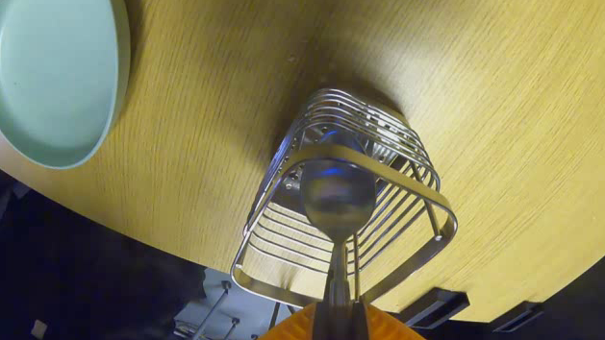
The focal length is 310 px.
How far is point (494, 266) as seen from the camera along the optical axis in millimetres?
256

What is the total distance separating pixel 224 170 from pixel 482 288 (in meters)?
0.294

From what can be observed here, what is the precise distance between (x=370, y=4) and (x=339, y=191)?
0.123 meters

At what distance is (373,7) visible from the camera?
0.510ft

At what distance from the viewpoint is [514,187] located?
20.5 centimetres

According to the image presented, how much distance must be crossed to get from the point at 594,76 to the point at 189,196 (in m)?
0.334

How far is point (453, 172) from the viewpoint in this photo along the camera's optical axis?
206mm

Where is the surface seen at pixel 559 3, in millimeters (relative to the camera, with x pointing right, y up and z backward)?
(156, 129, -121)

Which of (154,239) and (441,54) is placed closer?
(441,54)

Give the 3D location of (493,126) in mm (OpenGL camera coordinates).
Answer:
(127, 36, -182)

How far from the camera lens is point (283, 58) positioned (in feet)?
0.599

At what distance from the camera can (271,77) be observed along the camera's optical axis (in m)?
0.191

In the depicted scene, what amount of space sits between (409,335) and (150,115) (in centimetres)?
22.4

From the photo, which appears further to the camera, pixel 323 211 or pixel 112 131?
pixel 112 131

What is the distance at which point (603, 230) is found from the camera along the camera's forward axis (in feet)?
0.714

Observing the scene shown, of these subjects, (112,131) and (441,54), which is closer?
(441,54)

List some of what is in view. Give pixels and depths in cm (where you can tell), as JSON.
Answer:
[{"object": "bench", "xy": [539, 115], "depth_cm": 17.0}, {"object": "plate", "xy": [53, 57]}, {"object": "wire cutlery holder", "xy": [401, 163]}]

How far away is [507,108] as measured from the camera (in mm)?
173
